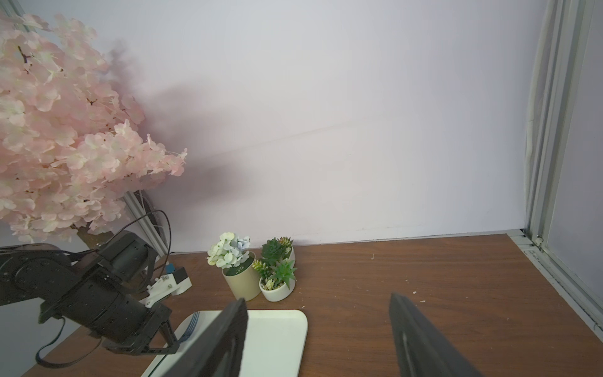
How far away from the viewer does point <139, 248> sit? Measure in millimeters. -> 378 mm
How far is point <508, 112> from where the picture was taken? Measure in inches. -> 16.2 in
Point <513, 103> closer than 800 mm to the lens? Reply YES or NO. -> YES
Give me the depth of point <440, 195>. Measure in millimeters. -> 500 mm
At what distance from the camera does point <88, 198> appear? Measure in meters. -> 0.446 m
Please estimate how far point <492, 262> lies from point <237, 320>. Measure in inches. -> 20.1 in
